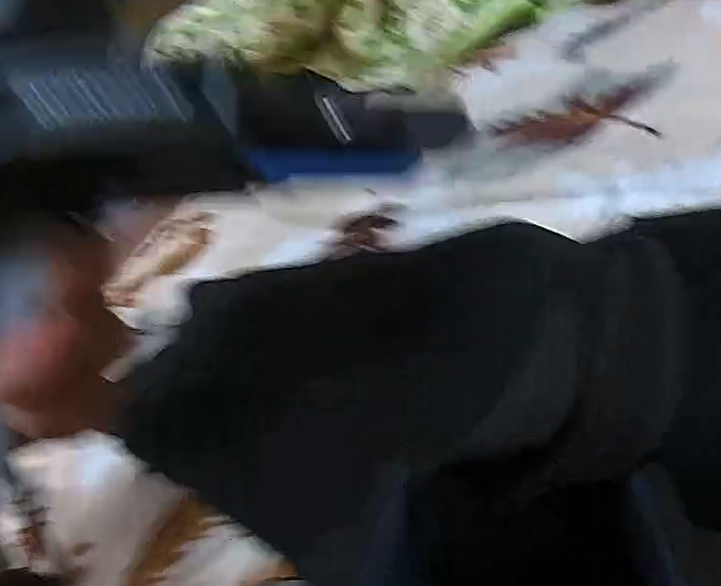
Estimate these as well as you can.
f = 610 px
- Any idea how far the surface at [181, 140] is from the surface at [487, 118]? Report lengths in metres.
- 0.335 m
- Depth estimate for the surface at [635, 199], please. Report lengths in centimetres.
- 24.6 cm
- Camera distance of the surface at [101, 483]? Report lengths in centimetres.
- 35.0 cm
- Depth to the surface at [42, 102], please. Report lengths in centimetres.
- 10.8 cm
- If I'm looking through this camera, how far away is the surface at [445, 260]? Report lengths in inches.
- 8.6 in
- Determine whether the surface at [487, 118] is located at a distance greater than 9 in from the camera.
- yes
